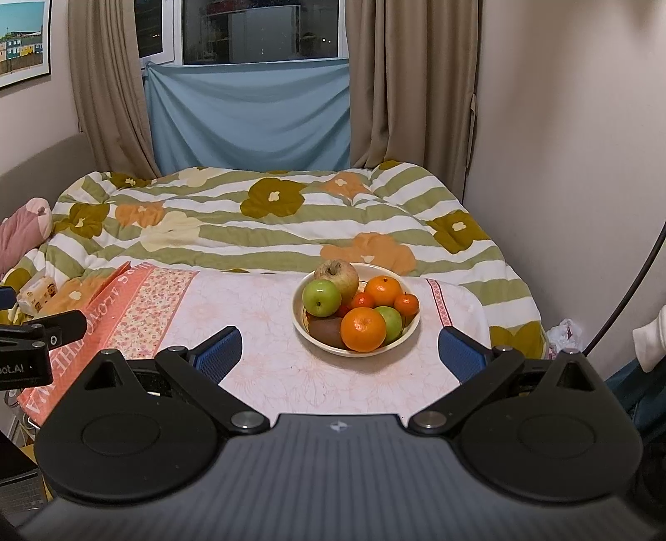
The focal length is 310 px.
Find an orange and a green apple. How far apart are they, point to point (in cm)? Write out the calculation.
Orange: pixel (364, 326), depth ≈ 38.1 cm
Green apple: pixel (322, 299), depth ≈ 41.8 cm
Gap in the image plane ≈ 6.1 cm
Depth gap = 41.8 − 38.1 = 3.7 cm
Distance = √(gap in the image plane² + depth gap²) = √(6.1² + 3.7²) = 7.1 cm
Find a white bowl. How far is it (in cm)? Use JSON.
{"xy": [301, 326], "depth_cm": 44.6}
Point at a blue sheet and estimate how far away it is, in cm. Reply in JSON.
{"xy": [276, 115], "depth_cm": 151.3}
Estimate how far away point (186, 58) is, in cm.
129.1
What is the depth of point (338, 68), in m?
1.379
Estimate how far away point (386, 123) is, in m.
1.291
